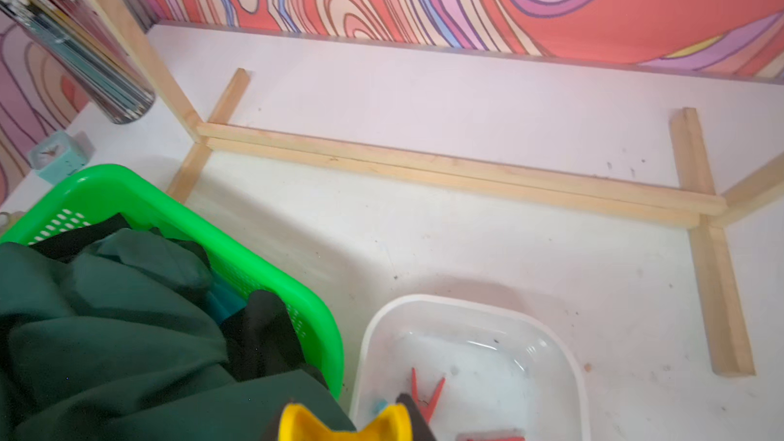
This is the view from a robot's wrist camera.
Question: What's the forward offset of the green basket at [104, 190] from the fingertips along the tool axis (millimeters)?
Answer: 289 mm

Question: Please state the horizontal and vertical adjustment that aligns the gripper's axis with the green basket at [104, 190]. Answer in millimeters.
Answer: 288 mm to the left, 43 mm down

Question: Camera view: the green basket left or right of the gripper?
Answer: left

